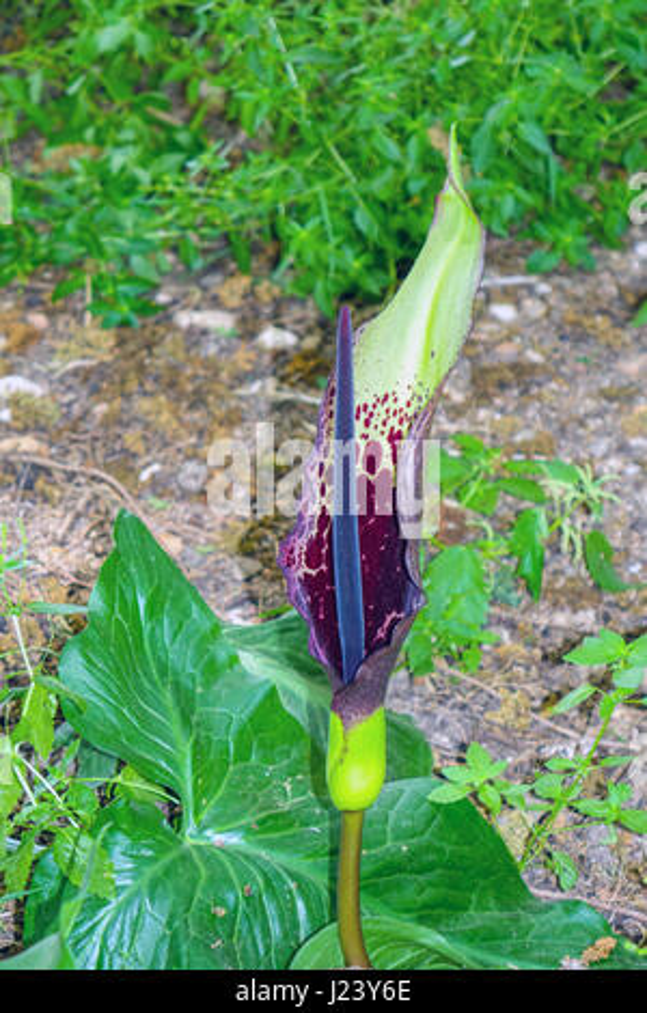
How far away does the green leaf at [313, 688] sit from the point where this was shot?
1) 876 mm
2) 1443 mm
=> 1
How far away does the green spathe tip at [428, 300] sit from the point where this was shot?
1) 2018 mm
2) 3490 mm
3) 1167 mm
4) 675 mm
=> 4
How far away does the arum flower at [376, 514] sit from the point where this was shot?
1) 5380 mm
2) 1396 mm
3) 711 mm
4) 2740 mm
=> 3
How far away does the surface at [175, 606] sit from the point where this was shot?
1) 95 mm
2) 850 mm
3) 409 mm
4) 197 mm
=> 2
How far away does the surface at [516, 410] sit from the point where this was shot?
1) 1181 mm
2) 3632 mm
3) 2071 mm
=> 1
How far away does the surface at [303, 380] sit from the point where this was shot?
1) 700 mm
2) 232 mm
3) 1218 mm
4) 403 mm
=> 3
